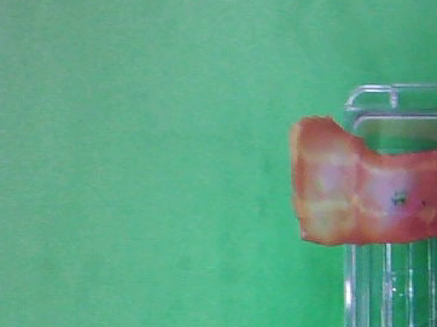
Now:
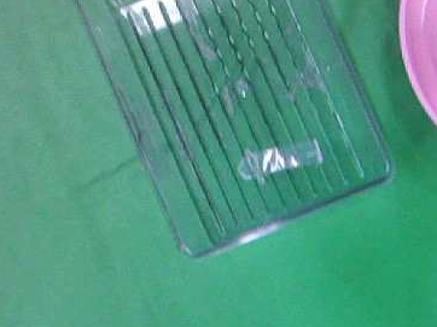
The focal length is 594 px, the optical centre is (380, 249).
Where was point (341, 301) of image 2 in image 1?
out of view
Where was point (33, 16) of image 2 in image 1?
[269, 112]
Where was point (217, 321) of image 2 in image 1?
out of view
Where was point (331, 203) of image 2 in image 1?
out of view
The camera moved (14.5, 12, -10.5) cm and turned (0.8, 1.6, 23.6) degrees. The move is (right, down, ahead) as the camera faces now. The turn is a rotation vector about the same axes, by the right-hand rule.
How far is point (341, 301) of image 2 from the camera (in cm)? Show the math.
In image 1: out of view, so can't triangulate
Depth by eye ~ 39.2 cm
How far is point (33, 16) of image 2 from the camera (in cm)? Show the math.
In image 1: (269, 112)
Lens distortion: small
Without the rotation = (269, 112) rotated by (-0.8, -1.6, -23.6) degrees = (208, 179)
Parallax in x = 208 - 33 = 175 px
Pixels from centre = 208 - 380 = -172 px
Depth = (focal length * move right - pixels from centre * move ahead) / parallax = (594 * 14.5 - (-172) * (-10.5)) / 175 = (8613 - 1806) / 175 = 6807 / 175 = 38.9 cm
